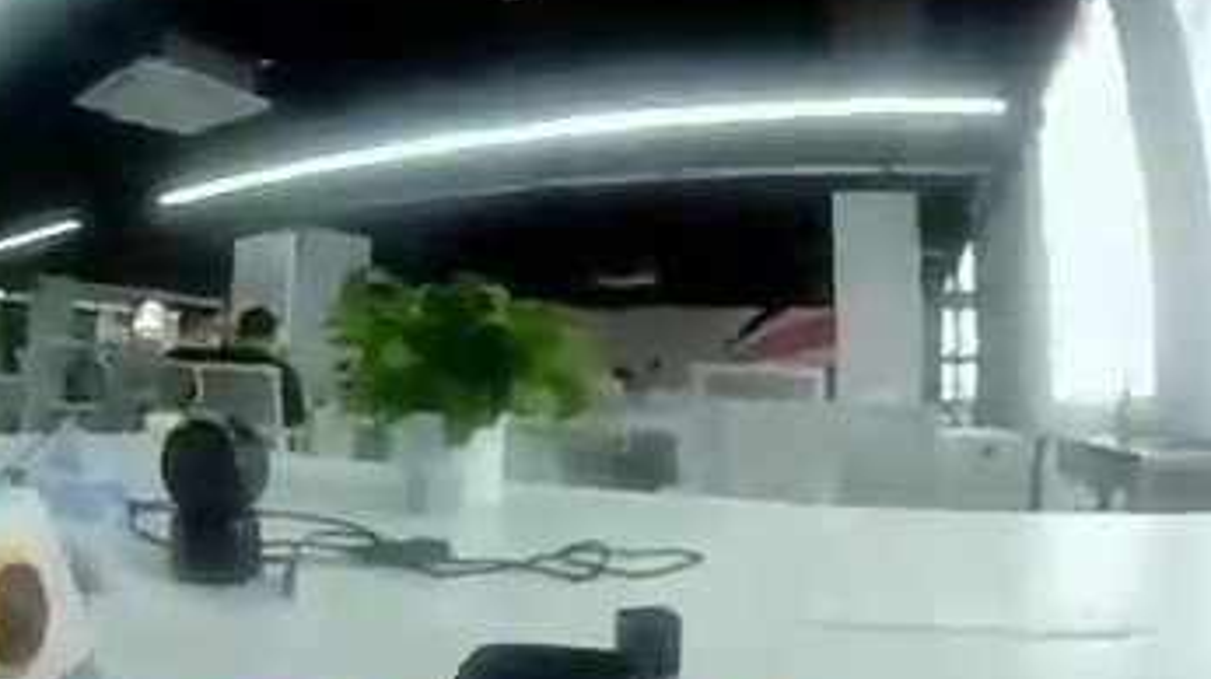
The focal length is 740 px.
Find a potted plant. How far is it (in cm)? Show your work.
Pixel: (449, 358)
Endpoints: (348, 404), (581, 357)
Span in pixels = sqrt((581 - 348)^2 + (404 - 357)^2) = 238 px
Physical span: about 29.9 cm
Depth = focal length * physical span / span in pixels = 740 * 29.9 / 238 = 93.0 cm
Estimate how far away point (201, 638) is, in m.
0.41
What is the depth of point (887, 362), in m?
4.42
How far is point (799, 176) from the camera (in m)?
4.68
